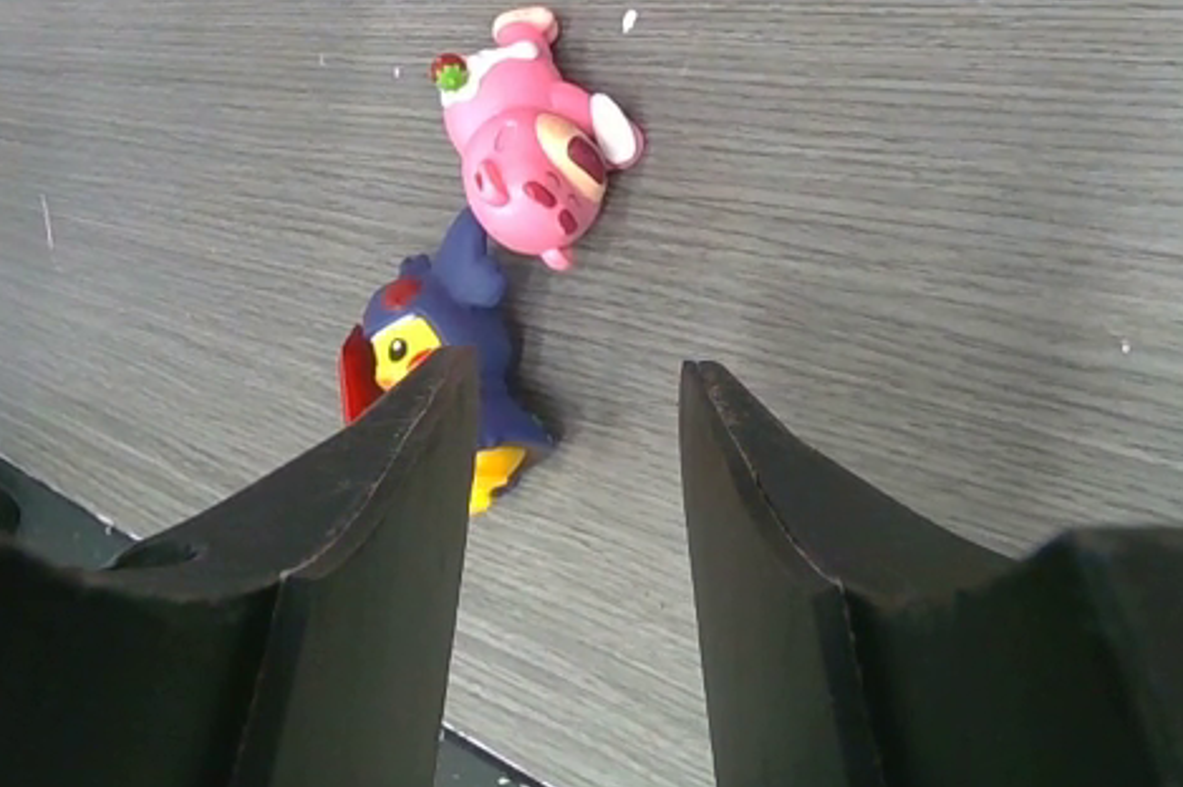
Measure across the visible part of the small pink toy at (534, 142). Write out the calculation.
Physical size ≈ 5.0 cm
Endpoints: (469, 56), (594, 221)
Size in pixels = sqrt((594 - 469)^2 + (221 - 56)^2) = 207 px
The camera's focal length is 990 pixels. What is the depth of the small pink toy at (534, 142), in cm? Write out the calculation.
Distance from the camera = focal length * physical size / size in pixels = 990 * 5.0 / 207 = 23.9 cm
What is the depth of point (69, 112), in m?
0.395
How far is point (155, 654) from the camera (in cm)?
4.7
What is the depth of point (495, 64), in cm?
23.5
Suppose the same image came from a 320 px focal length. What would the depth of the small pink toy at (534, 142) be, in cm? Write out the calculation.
Distance from the camera = focal length * physical size / size in pixels = 320 * 5.0 / 207 = 7.7 cm
